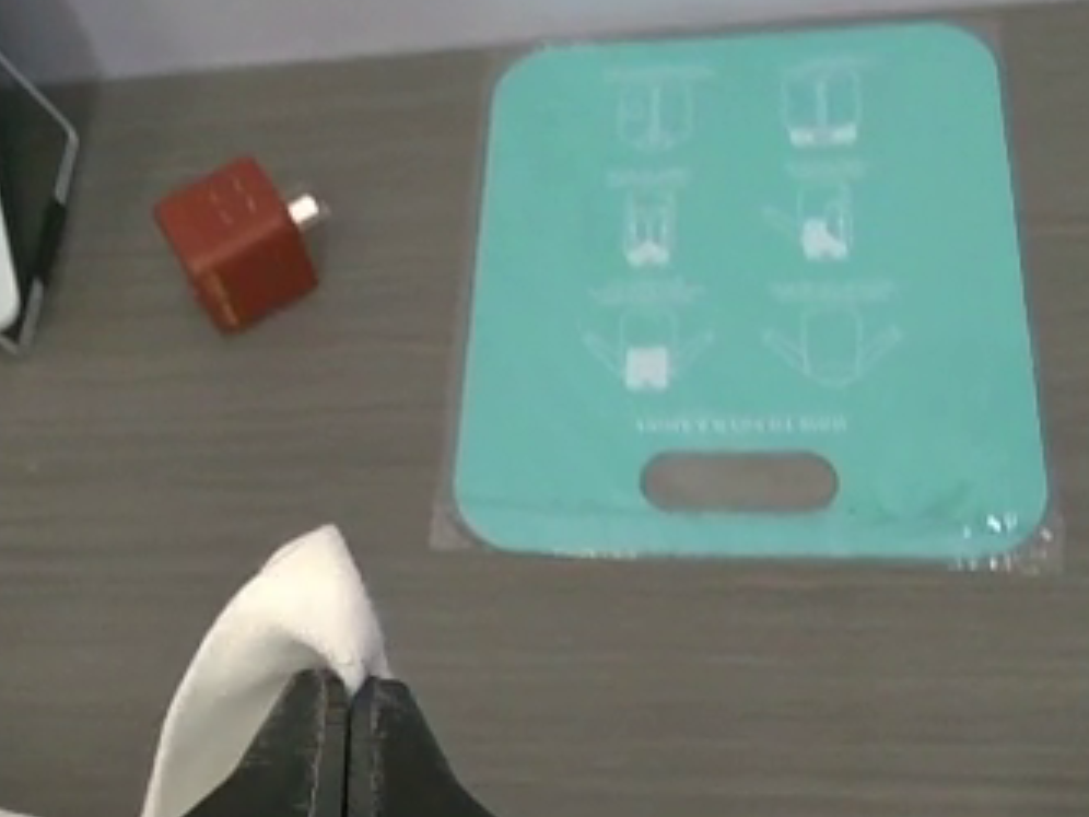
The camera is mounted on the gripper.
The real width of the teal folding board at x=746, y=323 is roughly 9.8 inches.
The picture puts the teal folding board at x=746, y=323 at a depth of 23.3 inches.
